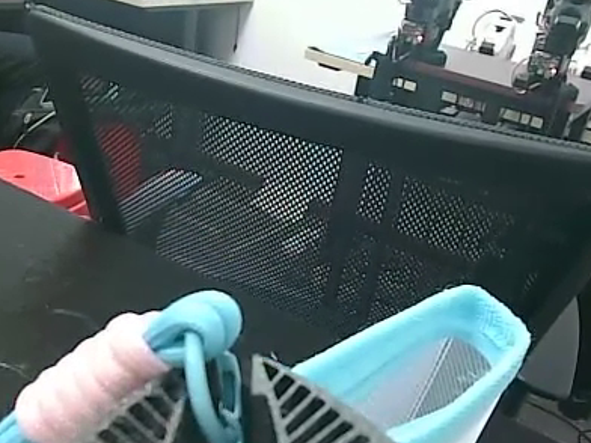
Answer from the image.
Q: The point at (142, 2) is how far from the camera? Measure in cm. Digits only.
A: 181.2
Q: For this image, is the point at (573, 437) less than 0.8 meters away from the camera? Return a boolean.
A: false
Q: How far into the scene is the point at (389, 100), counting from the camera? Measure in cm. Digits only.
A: 124.6
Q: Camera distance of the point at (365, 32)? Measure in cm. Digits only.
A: 195.0
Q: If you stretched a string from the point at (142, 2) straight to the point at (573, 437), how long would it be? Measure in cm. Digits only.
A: 145.8
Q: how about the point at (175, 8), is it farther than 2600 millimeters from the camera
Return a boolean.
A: false
